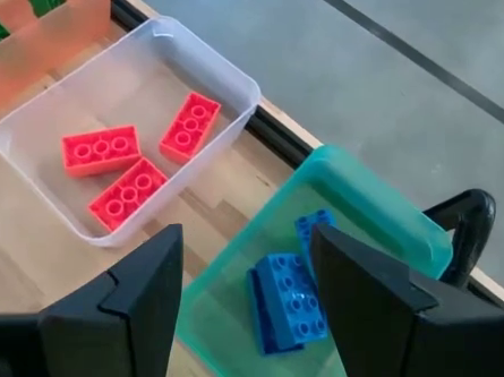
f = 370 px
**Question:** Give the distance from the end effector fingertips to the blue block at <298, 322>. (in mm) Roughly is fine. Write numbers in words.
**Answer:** one hundred seventy-four millimetres

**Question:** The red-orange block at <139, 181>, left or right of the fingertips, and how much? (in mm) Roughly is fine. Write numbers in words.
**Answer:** left: seventy-seven millimetres

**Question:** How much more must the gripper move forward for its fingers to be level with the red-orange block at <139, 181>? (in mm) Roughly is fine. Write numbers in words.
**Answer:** one hundred ninety-six millimetres

